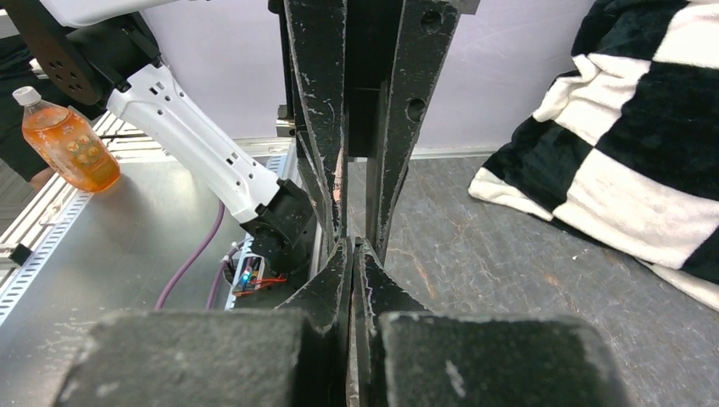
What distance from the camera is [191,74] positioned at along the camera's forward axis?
2.225ft

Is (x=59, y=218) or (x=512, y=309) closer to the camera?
(x=512, y=309)

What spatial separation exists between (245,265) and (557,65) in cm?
62.5

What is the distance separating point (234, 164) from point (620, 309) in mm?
521

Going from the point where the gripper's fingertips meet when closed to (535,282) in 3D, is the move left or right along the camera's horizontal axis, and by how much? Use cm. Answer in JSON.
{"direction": "right", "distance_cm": 24.9}

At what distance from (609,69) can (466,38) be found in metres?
0.224

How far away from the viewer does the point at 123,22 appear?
0.367 metres

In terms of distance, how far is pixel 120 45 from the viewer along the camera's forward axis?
14.25 inches

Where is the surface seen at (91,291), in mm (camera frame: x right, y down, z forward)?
(-410, 133, 558)

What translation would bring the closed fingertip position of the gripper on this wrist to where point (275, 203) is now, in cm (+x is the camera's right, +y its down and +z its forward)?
(-10.1, -1.8, 30.5)

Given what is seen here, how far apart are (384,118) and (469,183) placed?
20.30 inches

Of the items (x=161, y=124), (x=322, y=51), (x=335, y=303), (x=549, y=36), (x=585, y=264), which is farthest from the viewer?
(x=549, y=36)

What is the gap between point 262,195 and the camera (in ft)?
1.447

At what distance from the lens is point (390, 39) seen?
0.143 metres

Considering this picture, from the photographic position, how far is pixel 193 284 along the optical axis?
0.553 m

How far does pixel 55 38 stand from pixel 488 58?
0.594m

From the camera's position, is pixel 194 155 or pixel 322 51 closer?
pixel 322 51

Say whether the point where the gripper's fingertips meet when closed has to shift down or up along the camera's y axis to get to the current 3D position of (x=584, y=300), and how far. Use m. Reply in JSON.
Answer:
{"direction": "down", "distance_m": 0.111}

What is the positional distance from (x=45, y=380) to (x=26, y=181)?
1037 mm

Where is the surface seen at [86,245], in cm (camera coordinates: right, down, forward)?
(-46.4, 7.0, 62.1)

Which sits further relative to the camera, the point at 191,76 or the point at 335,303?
the point at 191,76

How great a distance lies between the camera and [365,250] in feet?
0.417

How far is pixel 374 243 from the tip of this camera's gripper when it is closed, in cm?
1.3

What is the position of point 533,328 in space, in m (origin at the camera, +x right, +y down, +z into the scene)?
(0.016, 0.011, 0.033)

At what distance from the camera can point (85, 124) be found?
0.646m

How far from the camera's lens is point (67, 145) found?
623 mm

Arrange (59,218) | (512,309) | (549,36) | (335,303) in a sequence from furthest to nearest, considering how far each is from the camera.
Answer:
(59,218)
(549,36)
(512,309)
(335,303)
